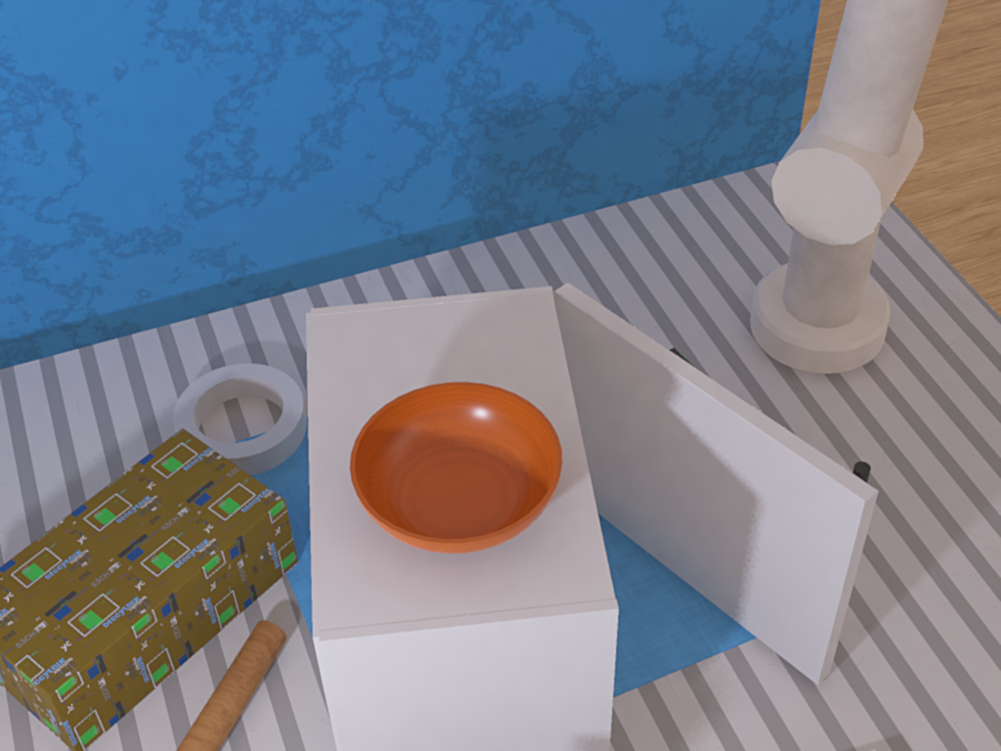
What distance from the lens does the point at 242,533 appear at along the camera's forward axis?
3.326 feet

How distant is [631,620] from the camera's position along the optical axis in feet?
3.437

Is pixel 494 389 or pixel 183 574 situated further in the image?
pixel 183 574

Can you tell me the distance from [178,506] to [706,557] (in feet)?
1.291

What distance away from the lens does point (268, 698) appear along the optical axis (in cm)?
101.0

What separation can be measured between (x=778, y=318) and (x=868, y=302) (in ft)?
0.277

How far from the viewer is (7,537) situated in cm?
112.0

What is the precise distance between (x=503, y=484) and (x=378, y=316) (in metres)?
0.182

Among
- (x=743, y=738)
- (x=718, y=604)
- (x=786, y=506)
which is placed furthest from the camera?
(x=718, y=604)

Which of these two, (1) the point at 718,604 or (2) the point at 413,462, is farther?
(1) the point at 718,604

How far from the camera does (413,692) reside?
84.1cm

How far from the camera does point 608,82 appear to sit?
1406mm

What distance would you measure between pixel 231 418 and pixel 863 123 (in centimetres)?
57.8

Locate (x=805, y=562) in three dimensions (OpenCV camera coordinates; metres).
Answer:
(0.205, 0.126, 0.933)

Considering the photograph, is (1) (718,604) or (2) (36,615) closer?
(2) (36,615)

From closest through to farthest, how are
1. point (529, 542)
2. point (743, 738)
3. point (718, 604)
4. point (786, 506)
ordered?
point (529, 542) < point (786, 506) < point (743, 738) < point (718, 604)

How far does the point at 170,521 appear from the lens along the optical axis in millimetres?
1023

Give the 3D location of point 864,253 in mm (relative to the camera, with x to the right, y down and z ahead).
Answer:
(305, -102, 1162)

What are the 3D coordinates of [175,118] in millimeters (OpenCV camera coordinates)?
(-293, -231, 1252)

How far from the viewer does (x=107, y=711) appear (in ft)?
3.217

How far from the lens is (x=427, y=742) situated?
0.884 meters

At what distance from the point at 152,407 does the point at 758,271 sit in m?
0.574

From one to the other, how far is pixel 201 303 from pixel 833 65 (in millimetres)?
676
